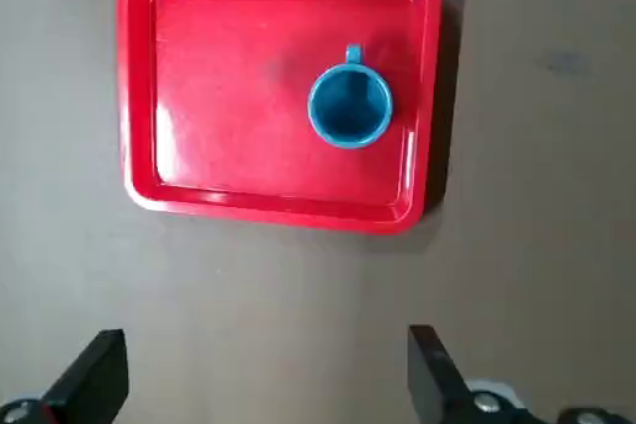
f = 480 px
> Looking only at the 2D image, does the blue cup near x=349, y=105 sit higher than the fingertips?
yes
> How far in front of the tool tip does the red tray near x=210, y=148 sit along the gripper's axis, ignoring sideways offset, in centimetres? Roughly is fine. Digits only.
39
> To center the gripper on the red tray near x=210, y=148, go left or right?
left
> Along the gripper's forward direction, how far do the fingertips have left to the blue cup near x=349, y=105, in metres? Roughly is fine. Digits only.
0.35
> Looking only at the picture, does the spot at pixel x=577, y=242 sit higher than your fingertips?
yes
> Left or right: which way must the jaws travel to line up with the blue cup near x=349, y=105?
right
